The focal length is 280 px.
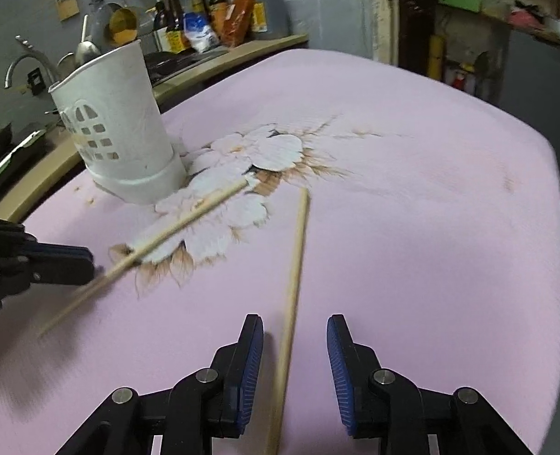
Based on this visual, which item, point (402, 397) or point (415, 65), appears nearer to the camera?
point (402, 397)

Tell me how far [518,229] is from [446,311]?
9.4 centimetres

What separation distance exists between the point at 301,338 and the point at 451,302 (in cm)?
8.0

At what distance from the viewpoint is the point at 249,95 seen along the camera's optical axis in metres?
0.336

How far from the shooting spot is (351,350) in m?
0.090

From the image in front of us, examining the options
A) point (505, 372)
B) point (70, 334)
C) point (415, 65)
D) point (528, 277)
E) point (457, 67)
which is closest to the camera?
point (505, 372)

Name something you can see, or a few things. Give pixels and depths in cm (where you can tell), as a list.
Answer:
- tap [9, 75]
- white slotted utensil holder [119, 136]: 18.2 cm

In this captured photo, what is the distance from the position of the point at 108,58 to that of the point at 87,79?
0.076ft

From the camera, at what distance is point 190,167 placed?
9.70 inches

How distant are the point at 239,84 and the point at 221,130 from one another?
13.7cm

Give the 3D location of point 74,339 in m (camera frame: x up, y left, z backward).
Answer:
(-0.069, 0.136, -0.138)

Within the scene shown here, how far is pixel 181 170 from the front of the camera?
235mm

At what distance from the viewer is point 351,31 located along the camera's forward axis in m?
0.628

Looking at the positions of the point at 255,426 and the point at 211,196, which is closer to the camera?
the point at 255,426

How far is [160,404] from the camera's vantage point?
67 mm

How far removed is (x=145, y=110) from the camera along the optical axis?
18.3cm

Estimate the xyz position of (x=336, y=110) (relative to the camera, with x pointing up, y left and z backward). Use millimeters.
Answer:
(123, -57, -273)

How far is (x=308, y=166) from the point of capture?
0.220 m
